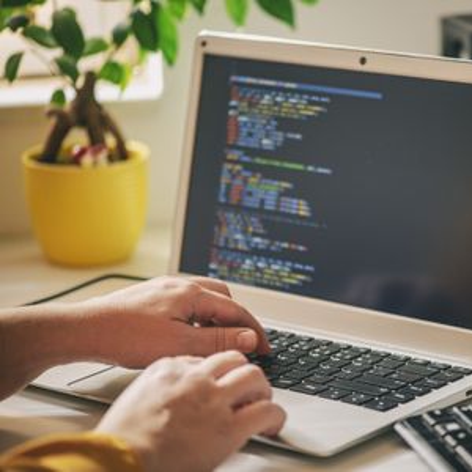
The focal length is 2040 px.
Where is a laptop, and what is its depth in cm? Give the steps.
Location: (361, 225)
Opposite edges: (328, 452), (384, 55)
Apparent size = sqrt((384 - 328)^2 + (452 - 55)^2) = 401 px
Real size: about 33.1 cm
Depth = focal length * real size / apparent size = 2040 * 33.1 / 401 = 168.4 cm
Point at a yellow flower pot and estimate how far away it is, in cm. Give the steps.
Location: (87, 206)
Opposite edges: (30, 211), (145, 203)
Apparent size = sqrt((145 - 30)^2 + (211 - 203)^2) = 115 px
Real size: about 11.1 cm
Depth = focal length * real size / apparent size = 2040 * 11.1 / 115 = 196.9 cm
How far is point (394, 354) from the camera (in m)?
1.652
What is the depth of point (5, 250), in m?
2.059
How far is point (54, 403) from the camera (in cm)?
161.4
